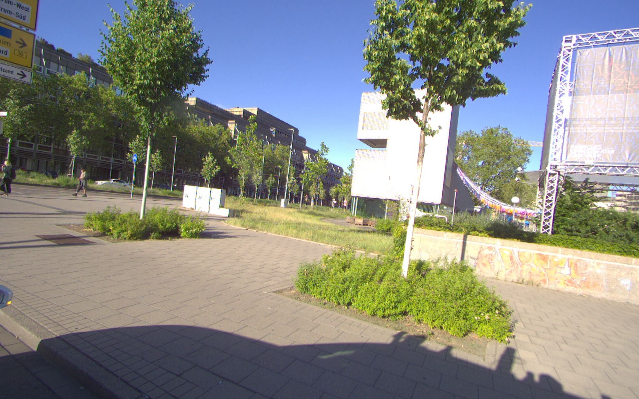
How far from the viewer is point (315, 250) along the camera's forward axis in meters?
9.01

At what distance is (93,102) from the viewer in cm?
5167

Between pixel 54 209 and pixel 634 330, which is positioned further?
pixel 54 209

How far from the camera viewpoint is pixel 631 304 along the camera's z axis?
6711 millimetres

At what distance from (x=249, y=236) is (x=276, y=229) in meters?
1.73

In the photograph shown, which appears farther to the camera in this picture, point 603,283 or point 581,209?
point 581,209

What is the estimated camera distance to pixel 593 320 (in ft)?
17.4

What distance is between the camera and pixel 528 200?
69900 mm

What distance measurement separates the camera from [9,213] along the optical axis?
9.86 meters

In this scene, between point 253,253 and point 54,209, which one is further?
point 54,209

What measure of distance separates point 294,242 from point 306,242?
0.40m

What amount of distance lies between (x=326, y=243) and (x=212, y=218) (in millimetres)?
7573

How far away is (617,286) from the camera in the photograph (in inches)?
269

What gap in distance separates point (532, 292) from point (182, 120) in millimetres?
9484

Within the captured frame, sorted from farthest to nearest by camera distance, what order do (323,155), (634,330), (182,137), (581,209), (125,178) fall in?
(182,137) → (125,178) → (323,155) → (581,209) → (634,330)

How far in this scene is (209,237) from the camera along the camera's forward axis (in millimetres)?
9439

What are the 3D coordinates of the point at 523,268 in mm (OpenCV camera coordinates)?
(4721, 1360, 7674)

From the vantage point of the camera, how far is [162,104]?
8.92 meters

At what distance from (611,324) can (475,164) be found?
7101cm

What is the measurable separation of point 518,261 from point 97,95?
211 feet

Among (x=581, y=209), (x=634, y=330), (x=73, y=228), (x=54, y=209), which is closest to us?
(x=634, y=330)

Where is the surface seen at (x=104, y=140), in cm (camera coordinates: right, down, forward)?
(-3638, -1093, 5515)

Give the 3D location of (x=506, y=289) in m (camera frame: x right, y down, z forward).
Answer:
(3.90, 1.64, 6.89)
